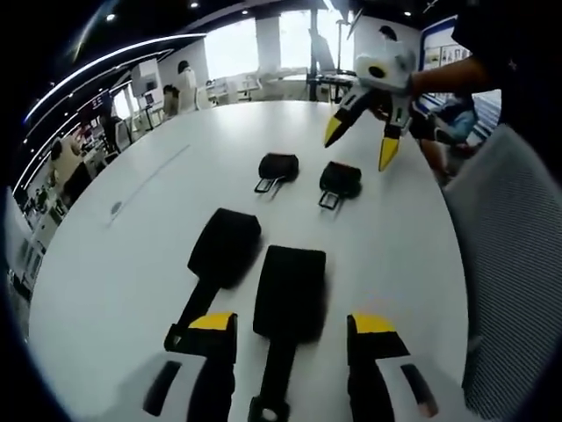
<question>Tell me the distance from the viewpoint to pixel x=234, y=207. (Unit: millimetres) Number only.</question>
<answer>230</answer>
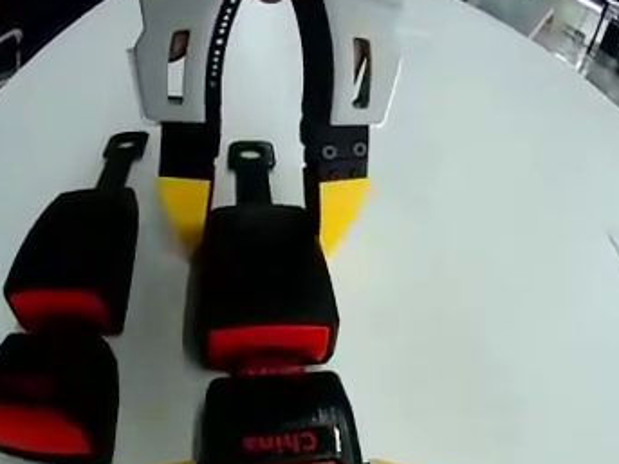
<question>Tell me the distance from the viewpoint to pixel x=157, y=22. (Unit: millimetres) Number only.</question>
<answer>115</answer>
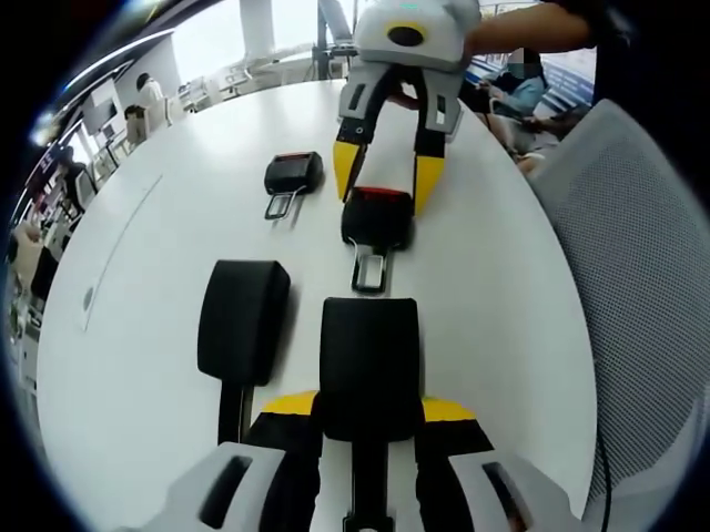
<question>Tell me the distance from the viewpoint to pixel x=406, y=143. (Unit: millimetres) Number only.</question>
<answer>244</answer>
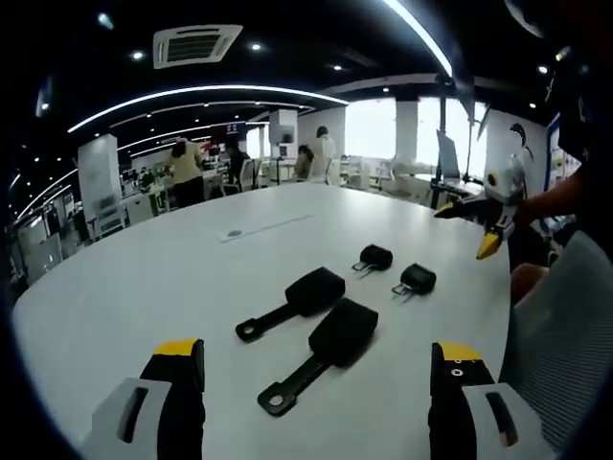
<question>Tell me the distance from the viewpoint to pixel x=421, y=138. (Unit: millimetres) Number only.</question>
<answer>3273</answer>
